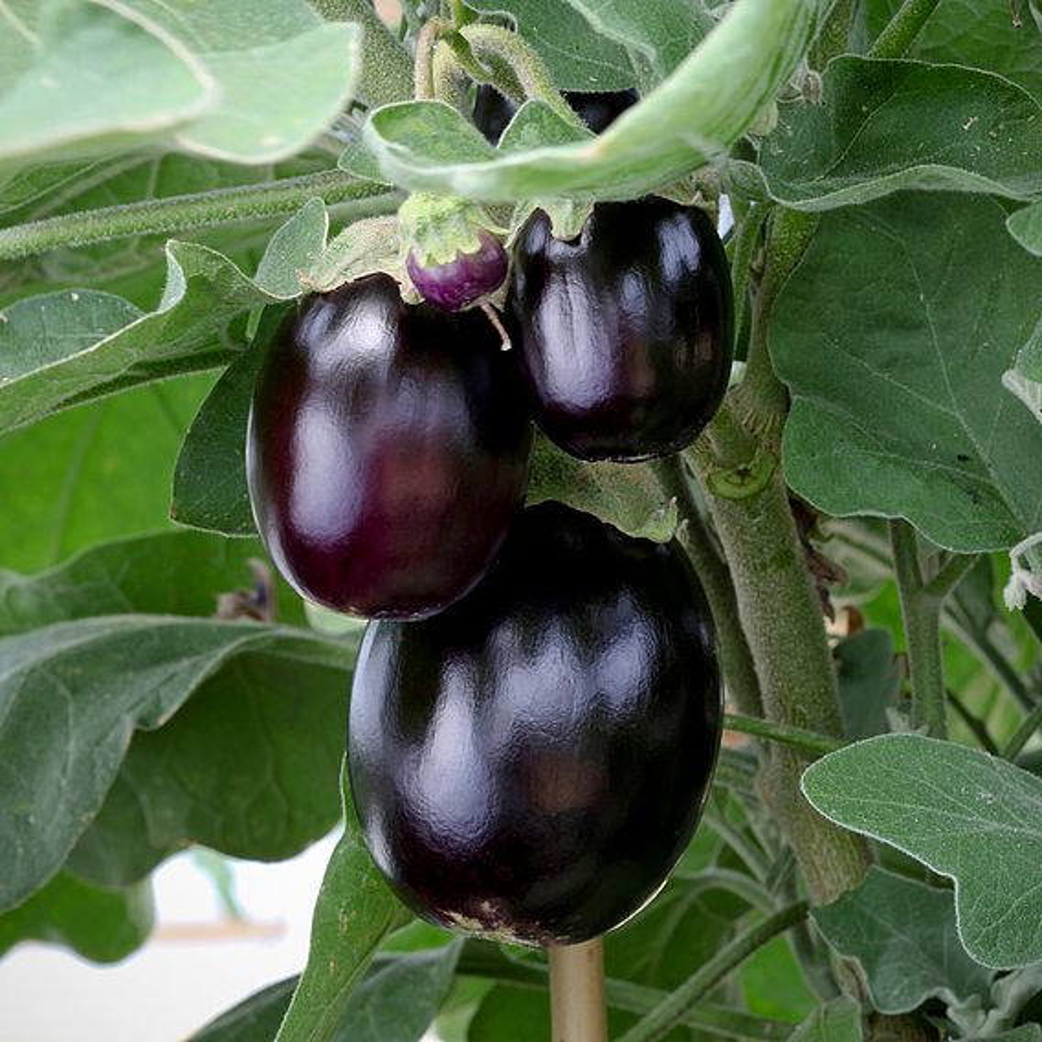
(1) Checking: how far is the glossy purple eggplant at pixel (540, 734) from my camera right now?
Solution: 29 inches
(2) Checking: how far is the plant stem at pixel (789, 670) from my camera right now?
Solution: 36 inches
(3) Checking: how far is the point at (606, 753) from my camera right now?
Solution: 29 inches
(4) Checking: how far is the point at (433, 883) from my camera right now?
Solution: 30 inches
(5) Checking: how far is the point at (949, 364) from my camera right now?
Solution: 33 inches
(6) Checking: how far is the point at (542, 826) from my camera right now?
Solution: 29 inches
